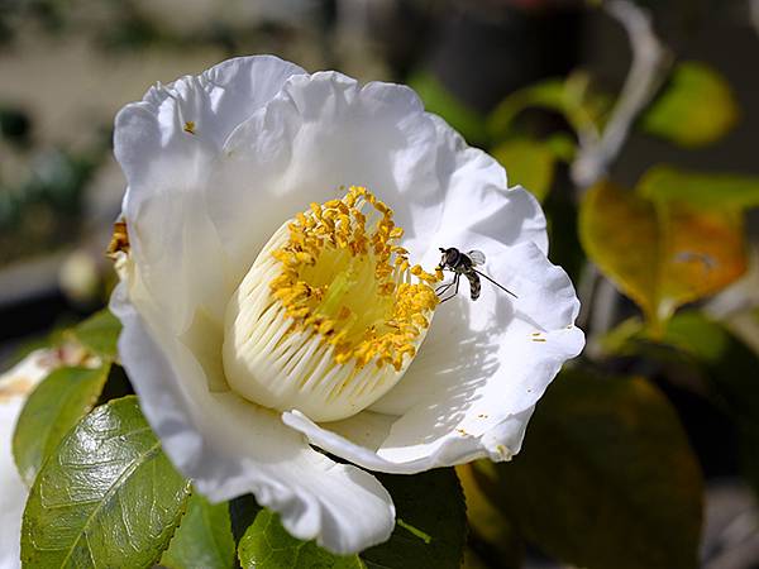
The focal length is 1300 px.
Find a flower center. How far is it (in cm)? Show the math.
Position in the image: (328, 312)
Opposite edges: (267, 406), (391, 211)
Span in the image = sqrt((391 - 267)^2 + (406 - 211)^2) = 231 px
True span ≈ 3.4 cm
Distance = focal length * true span / span in the image = 1300 * 3.4 / 231 = 19.1 cm
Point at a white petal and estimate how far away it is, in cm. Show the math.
Position in the image: (345, 156)
Opposite edges: (224, 168), (492, 158)
Span in the image = sqrt((492 - 224)^2 + (168 - 158)^2) = 268 px
True span ≈ 4.0 cm
Distance = focal length * true span / span in the image = 1300 * 4.0 / 268 = 19.4 cm
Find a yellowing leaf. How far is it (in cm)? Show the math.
Position in the image: (660, 248)
Opposite edges: (580, 223), (743, 272)
Span in the image = sqrt((743 - 580)^2 + (272 - 223)^2) = 170 px
True span ≈ 3.3 cm
Distance = focal length * true span / span in the image = 1300 * 3.3 / 170 = 25.2 cm
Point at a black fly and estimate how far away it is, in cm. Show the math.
Position in the image: (466, 269)
Opposite edges: (440, 259), (515, 297)
Span in the image = sqrt((515 - 440)^2 + (297 - 259)^2) = 84 px
True span ≈ 1.2 cm
Distance = focal length * true span / span in the image = 1300 * 1.2 / 84 = 18.6 cm
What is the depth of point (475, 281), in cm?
19.2
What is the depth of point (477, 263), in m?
0.20
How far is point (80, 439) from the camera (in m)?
0.18
